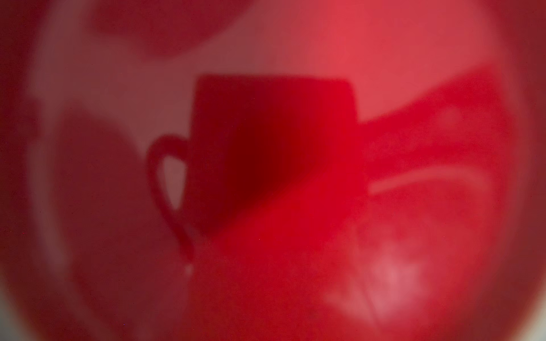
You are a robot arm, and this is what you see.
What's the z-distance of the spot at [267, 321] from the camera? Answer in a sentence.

The spot at [267, 321] appears at a camera distance of 3.8 cm.

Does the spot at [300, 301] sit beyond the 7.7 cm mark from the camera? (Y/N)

N.

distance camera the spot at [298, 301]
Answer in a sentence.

The z-distance from the camera to the spot at [298, 301] is 3.9 cm.

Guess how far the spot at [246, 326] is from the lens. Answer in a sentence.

Along the camera's viewing axis, the spot at [246, 326] is 3.8 cm out.

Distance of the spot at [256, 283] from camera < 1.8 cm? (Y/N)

N.

